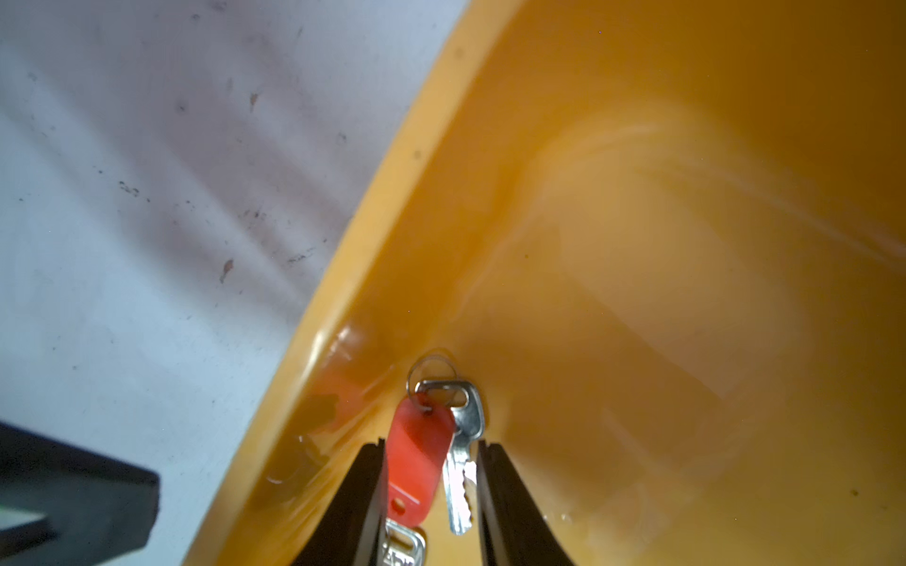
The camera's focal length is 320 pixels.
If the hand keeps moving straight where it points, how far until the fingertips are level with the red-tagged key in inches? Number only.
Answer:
0.4
